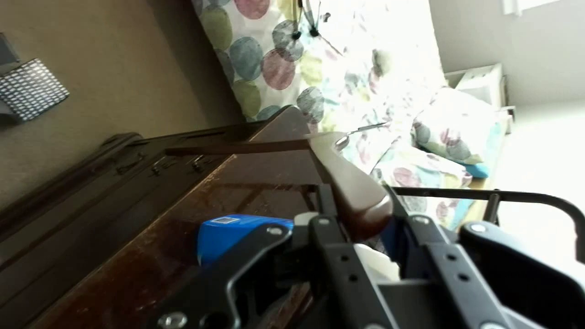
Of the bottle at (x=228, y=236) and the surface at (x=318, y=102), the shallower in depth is the bottle at (x=228, y=236).
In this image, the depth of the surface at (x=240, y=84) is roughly 4.3 feet.
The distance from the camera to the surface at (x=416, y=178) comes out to 5.0 feet.
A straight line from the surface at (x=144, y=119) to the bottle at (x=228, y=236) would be 3.2 feet long.
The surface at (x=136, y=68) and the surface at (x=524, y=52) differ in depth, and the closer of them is the surface at (x=136, y=68).
